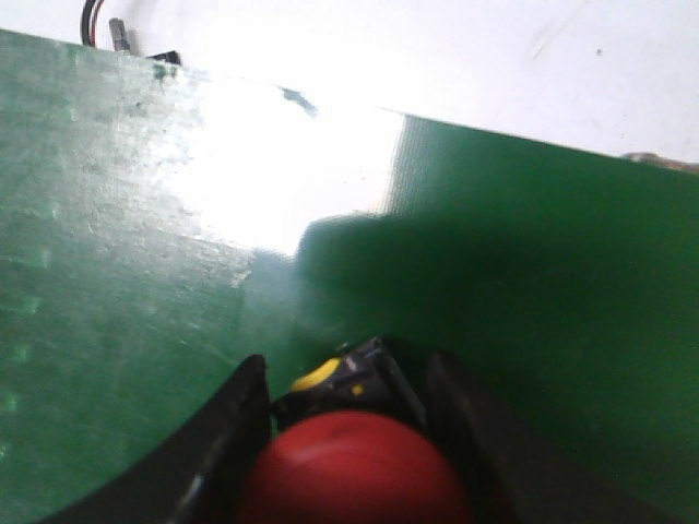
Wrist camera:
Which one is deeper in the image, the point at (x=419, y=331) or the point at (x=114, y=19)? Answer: the point at (x=114, y=19)
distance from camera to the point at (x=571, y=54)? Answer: 0.226 m
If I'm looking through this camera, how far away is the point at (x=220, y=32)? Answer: 0.230 m
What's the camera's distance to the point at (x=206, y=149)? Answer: 0.159 m
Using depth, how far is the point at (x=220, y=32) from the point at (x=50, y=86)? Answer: 0.089 m
